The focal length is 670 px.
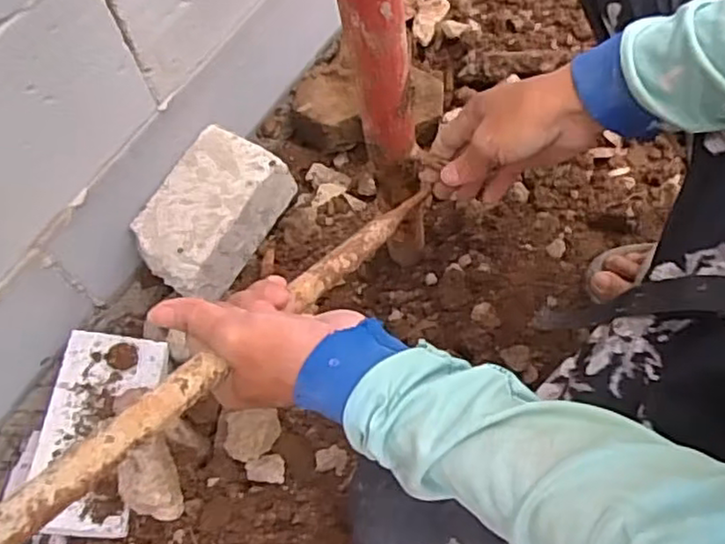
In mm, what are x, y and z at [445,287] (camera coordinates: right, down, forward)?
(86, 16, 688)

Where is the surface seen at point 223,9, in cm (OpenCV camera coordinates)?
(-14.4, -27.3, 69.9)

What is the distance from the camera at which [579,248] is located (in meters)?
0.744

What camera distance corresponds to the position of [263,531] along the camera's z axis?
62.1 centimetres

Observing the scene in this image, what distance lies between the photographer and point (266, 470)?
0.673 m

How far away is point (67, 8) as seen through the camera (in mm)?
525

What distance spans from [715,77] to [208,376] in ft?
1.107

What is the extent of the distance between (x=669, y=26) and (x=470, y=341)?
35.1 cm

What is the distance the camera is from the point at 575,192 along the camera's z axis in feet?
2.538

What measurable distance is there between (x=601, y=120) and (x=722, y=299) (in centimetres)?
14.6

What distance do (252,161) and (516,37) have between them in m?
0.409

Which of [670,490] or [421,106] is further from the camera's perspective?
[421,106]

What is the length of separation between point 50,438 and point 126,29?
0.395m

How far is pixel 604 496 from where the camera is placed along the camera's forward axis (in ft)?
0.944

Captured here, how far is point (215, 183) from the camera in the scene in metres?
0.758

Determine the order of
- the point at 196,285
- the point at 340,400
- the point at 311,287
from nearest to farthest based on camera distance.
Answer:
the point at 340,400, the point at 311,287, the point at 196,285

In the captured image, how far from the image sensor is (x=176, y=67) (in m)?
0.681

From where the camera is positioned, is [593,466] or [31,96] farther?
[31,96]

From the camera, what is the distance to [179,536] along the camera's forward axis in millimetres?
626

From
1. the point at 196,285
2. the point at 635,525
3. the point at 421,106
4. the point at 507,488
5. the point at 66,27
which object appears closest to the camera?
the point at 635,525

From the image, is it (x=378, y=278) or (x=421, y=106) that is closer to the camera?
(x=378, y=278)

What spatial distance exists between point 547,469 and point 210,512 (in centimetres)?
41.4

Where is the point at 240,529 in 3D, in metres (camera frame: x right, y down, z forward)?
(-0.112, 0.237, 0.620)
